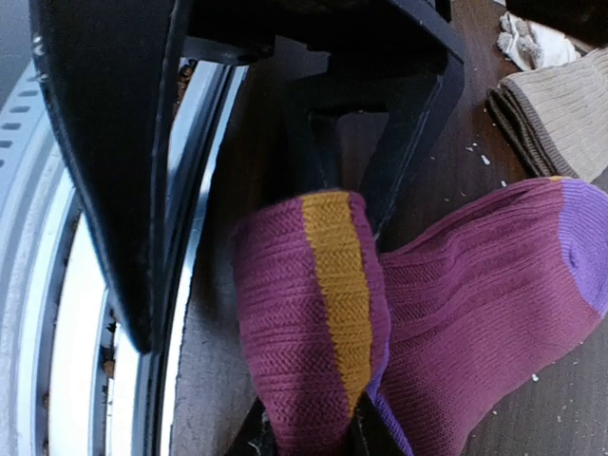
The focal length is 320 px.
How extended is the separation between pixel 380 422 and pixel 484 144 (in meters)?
0.144

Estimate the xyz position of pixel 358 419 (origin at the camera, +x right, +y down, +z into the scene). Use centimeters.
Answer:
(1.2, 4.5, 6.5)

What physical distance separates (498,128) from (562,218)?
62 mm

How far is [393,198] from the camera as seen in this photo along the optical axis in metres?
0.094

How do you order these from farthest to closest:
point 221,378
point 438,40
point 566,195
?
point 566,195 > point 221,378 > point 438,40

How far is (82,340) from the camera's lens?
9.6 centimetres

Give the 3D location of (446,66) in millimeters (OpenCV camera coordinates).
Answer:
(39, -45, 78)

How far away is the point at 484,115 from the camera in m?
0.156

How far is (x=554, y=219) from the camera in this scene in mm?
122

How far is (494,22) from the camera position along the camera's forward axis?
19.6 centimetres

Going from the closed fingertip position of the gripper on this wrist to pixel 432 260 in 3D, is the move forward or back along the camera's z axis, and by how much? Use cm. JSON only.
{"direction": "forward", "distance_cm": 2.2}

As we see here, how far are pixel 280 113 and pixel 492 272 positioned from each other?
0.114 metres

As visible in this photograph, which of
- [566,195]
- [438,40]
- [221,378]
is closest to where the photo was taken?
[438,40]

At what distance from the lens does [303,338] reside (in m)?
0.069

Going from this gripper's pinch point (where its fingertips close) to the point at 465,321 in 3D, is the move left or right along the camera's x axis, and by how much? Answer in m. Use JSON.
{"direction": "right", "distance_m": 0.059}

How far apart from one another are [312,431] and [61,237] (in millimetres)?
121

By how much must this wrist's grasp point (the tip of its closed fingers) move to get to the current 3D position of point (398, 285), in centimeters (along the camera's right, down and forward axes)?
(3.0, -3.4, 1.7)

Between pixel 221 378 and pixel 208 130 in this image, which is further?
pixel 208 130

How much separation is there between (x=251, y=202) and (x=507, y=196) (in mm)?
110

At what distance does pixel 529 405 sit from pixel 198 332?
0.488 ft

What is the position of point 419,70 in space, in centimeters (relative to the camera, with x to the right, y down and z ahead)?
(3.3, -4.5, 8.3)

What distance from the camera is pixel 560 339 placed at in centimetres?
11.0

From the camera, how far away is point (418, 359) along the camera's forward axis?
0.332 feet

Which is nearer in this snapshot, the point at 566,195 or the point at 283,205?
the point at 283,205

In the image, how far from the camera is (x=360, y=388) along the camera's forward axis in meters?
0.069

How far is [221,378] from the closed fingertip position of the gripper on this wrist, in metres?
0.033

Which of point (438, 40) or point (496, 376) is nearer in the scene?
point (438, 40)
